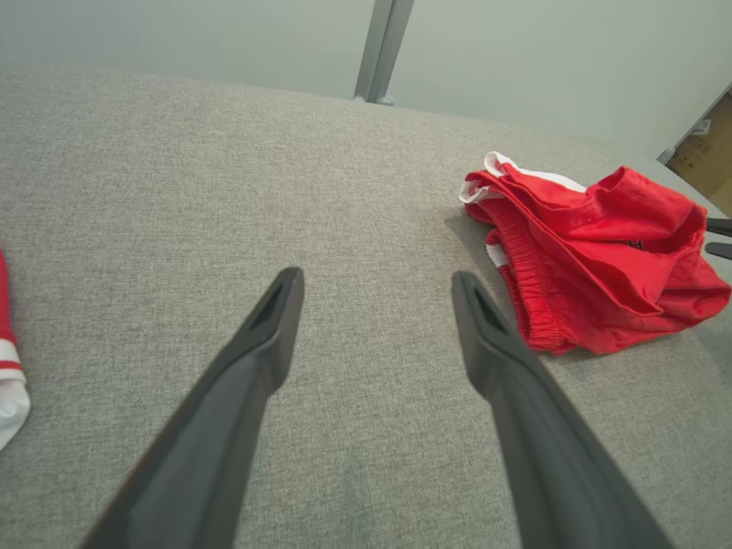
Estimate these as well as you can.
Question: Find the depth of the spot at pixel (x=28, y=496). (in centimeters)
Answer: About 12.6 centimetres.

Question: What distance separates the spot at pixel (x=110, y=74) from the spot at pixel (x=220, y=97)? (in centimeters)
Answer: About 9.0 centimetres.

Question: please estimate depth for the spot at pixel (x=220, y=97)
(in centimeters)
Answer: About 30.8 centimetres.

